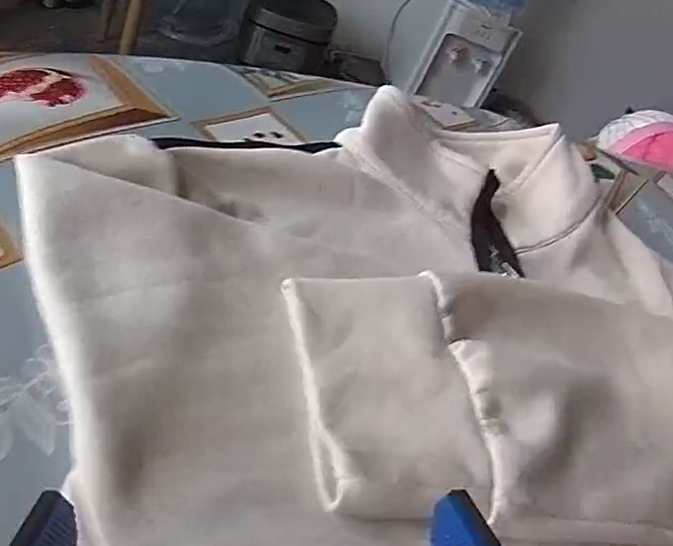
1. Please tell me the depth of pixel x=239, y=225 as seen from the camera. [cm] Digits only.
28.5
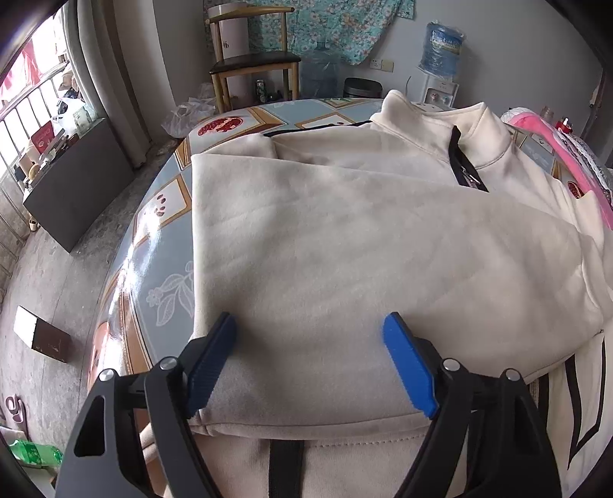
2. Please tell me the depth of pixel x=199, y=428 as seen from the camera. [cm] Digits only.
8.4
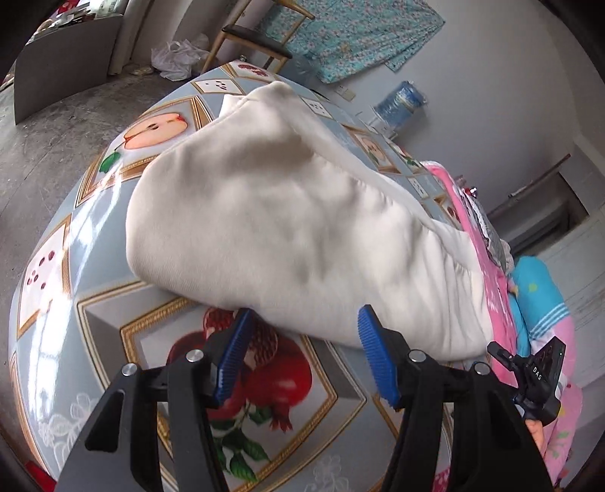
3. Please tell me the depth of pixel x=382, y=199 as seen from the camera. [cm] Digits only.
21.3
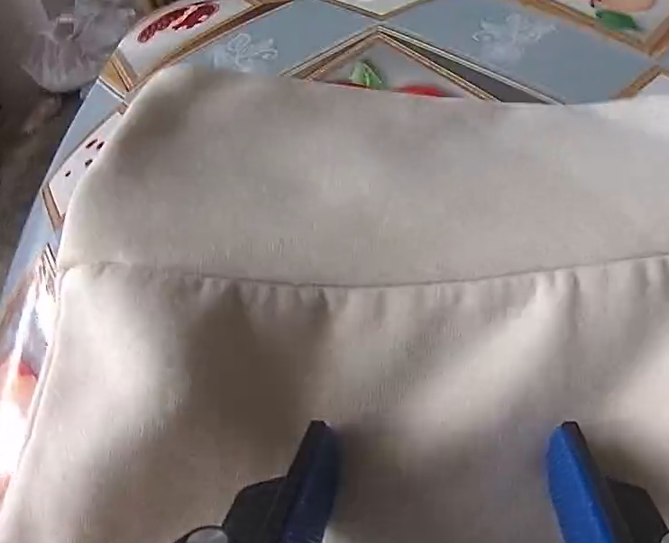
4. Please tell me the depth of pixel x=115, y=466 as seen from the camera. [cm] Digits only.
11.4
